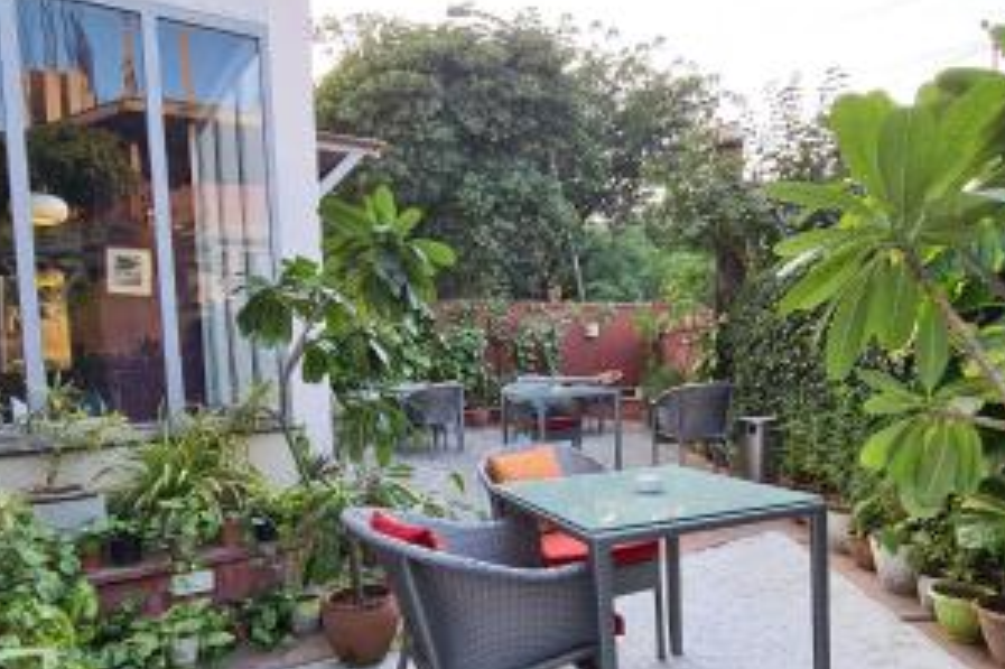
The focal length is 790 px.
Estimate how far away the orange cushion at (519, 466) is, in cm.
350.2
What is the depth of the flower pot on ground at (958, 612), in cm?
341.8
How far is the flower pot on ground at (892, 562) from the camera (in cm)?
399.2
